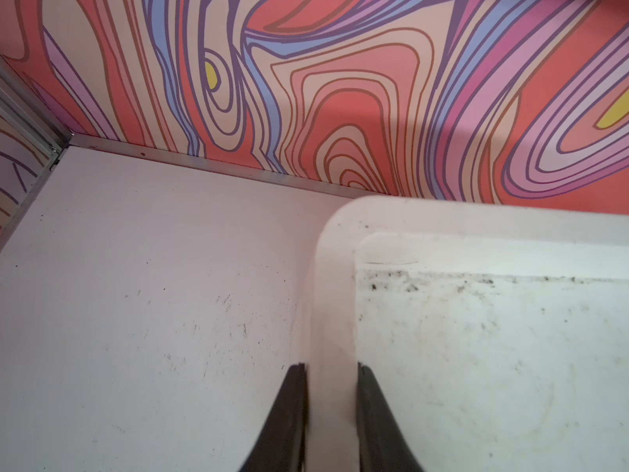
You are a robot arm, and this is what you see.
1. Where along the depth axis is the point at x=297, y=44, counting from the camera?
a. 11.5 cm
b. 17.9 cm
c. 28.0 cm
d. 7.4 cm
c.
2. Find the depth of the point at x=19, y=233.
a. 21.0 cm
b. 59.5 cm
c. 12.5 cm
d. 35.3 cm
d.
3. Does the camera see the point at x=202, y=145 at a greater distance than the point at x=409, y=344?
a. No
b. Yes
b.
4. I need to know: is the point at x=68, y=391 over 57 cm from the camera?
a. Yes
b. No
b.
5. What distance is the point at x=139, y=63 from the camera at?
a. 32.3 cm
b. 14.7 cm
a.
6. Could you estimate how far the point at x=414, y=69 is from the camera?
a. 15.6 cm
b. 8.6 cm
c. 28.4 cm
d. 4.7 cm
c.
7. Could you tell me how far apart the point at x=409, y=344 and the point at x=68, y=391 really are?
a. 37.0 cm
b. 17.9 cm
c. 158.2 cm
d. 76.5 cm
a.
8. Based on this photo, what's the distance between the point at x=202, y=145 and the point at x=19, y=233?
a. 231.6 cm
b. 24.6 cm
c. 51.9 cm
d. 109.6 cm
b.
